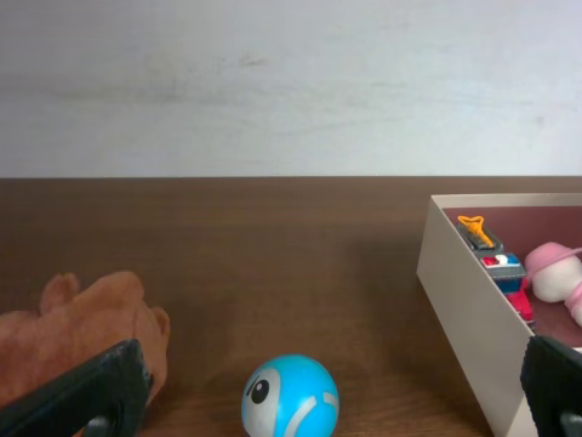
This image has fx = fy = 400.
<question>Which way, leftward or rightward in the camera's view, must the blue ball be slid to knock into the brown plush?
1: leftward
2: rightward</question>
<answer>1: leftward</answer>
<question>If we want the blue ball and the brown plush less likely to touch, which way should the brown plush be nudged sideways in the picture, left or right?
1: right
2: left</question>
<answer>2: left</answer>
